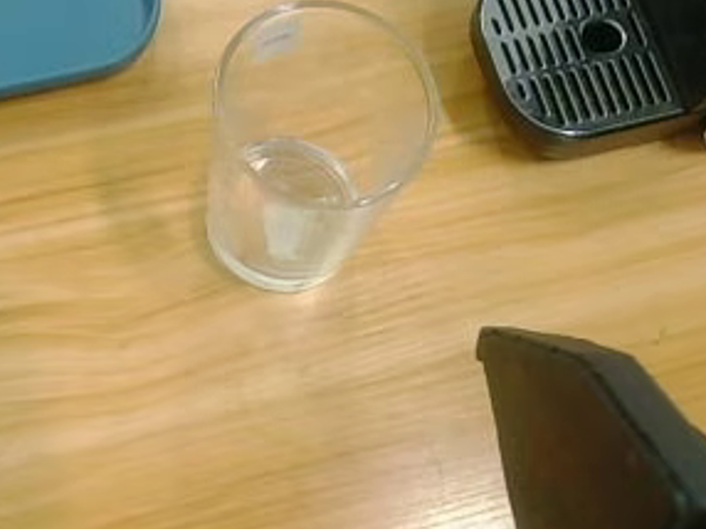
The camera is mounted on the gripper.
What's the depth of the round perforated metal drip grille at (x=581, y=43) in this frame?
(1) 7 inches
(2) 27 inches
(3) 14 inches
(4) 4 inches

(3) 14 inches

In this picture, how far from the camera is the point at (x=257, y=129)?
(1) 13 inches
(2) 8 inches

(1) 13 inches

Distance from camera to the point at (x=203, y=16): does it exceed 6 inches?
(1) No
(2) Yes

(2) Yes

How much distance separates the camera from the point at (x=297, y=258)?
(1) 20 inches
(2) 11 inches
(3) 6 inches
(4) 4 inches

(2) 11 inches

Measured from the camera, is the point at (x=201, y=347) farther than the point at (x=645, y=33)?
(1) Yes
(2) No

(2) No

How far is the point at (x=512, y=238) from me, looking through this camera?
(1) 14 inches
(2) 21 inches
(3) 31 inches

(1) 14 inches

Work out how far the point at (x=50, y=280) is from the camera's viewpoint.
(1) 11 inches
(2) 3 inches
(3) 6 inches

(1) 11 inches

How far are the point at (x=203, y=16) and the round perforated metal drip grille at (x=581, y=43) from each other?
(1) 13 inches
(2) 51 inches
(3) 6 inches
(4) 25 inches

(3) 6 inches

